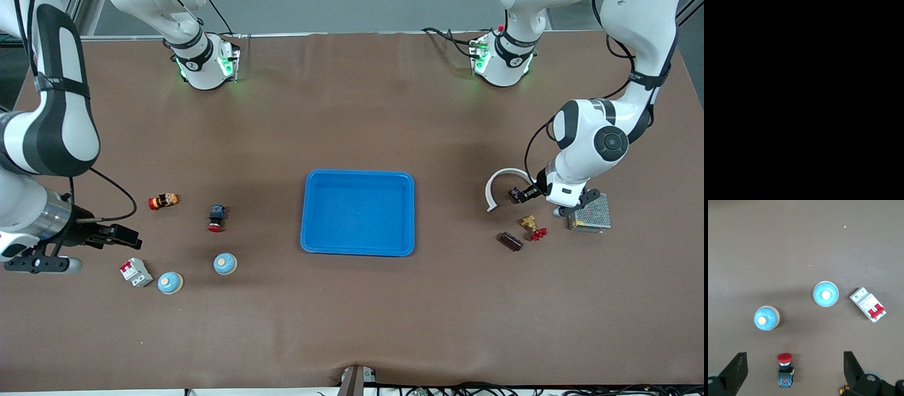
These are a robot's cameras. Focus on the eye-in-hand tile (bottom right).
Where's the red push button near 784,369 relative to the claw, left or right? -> left
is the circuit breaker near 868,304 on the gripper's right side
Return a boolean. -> True
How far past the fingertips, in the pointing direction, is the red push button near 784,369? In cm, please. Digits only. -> 23.0
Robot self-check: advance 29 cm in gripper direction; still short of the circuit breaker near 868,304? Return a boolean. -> False
